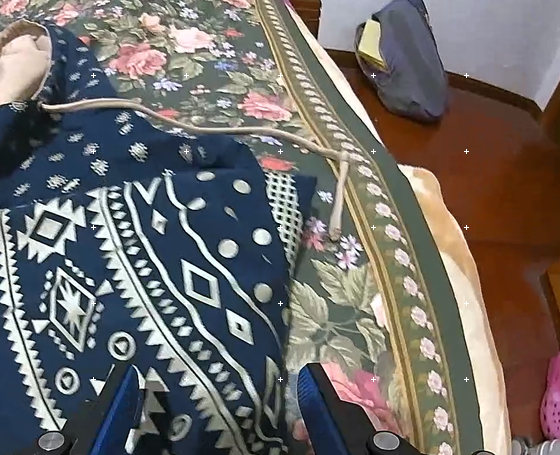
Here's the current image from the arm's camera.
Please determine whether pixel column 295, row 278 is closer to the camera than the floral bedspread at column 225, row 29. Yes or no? Yes
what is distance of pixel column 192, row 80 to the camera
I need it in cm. Approximately 34.3 centimeters
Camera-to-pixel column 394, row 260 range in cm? Approximately 19.8 centimeters
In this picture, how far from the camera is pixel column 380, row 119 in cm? Approximately 120.0 centimeters
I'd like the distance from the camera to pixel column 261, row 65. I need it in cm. Approximately 37.7 centimeters
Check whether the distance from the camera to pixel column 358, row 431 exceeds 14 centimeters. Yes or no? No
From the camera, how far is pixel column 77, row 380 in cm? Approximately 12.2 centimeters
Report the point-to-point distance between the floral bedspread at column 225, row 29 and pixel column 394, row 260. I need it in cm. Approximately 36.9 centimeters
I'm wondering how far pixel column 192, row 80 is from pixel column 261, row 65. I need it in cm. Approximately 8.3 centimeters
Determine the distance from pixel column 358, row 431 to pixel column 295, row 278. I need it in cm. Approximately 10.3 centimeters
